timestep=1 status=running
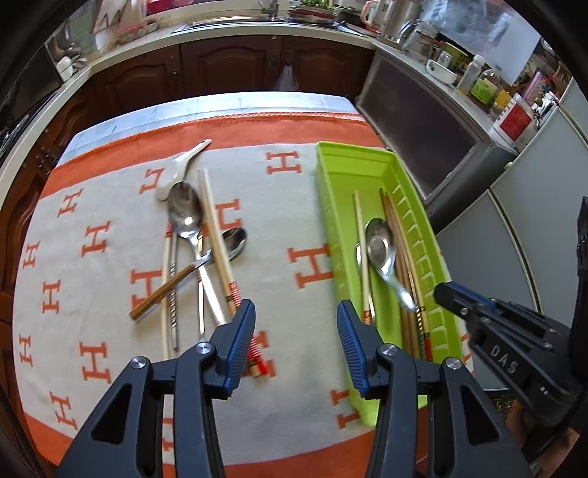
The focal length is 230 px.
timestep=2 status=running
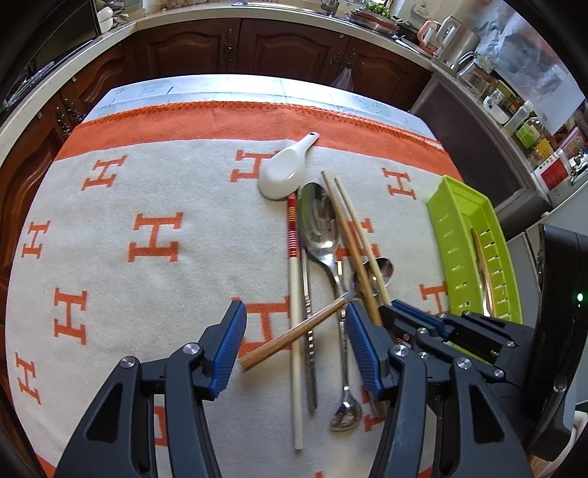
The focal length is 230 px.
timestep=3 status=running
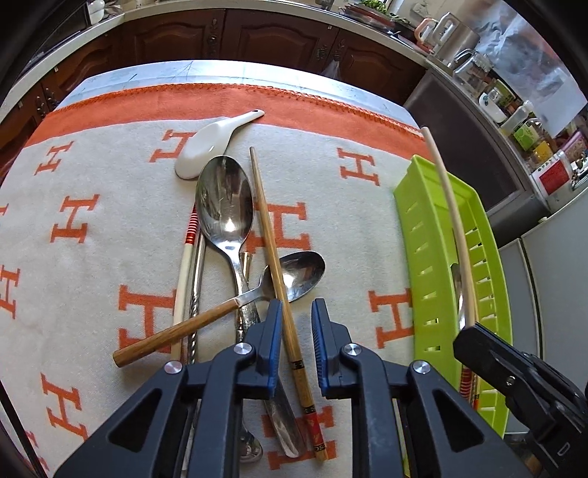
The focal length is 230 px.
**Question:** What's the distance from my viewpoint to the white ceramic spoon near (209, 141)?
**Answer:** Roughly 15.6 centimeters.

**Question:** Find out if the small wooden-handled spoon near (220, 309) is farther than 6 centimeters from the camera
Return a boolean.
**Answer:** True

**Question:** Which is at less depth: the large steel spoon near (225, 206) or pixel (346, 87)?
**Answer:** The large steel spoon near (225, 206) is the nearer one.

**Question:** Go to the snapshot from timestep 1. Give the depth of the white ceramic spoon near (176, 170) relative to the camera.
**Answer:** Depth: 23.9 centimeters.

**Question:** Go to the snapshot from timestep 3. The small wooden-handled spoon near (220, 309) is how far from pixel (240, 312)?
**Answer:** Close to 1.3 centimeters.

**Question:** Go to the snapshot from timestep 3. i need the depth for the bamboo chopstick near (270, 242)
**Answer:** 14.6 centimeters, roughly.

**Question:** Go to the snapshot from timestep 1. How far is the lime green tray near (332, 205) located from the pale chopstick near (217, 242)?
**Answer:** Somewhere around 11.8 centimeters.

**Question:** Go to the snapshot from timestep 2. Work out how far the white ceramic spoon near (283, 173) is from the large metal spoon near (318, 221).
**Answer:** Just about 5.7 centimeters.

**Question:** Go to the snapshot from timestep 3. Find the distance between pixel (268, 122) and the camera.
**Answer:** Looks like 20.8 centimeters.

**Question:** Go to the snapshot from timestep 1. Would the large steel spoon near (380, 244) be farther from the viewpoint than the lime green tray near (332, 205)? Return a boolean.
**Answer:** True

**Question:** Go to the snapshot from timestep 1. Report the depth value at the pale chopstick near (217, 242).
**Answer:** Around 21.6 centimeters.

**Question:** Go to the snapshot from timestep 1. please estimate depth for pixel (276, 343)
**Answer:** Depth: 19.2 centimeters.

